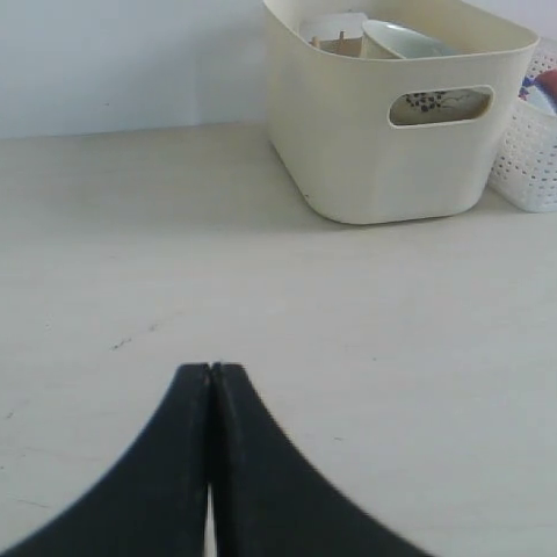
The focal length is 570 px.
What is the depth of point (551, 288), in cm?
41.5
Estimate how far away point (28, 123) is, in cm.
65.5
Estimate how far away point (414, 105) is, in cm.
43.4
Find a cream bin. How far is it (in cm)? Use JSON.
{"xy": [385, 151], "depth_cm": 44.0}
